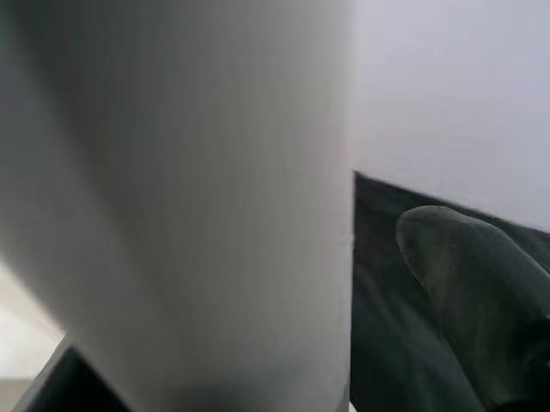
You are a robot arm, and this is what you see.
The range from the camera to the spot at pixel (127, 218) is 8.9 centimeters.
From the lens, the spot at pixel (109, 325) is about 8.1 centimeters away.
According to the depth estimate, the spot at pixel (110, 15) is 9.2 centimeters from the camera.
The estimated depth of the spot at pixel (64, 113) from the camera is 8.9 centimeters.
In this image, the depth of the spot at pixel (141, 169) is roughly 9.1 centimeters.
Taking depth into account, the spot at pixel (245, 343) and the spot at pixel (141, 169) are 5.2 centimeters apart.
